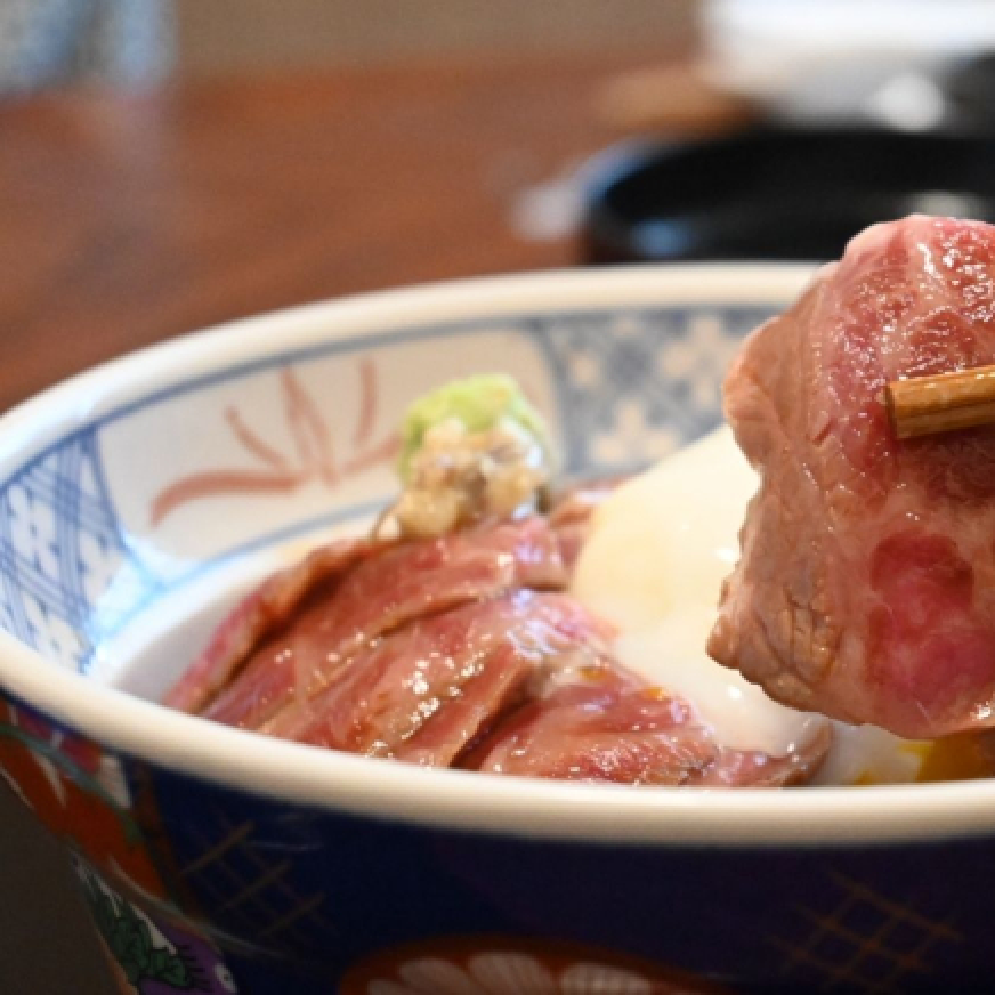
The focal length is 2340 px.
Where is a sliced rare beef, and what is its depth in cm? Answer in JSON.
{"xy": [459, 665], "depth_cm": 23.4}
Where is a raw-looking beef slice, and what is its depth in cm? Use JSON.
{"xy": [973, 505], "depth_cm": 20.6}
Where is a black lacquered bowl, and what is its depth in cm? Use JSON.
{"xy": [909, 181], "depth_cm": 44.7}
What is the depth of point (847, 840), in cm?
17.9
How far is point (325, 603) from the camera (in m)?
0.26
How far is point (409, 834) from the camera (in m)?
0.18
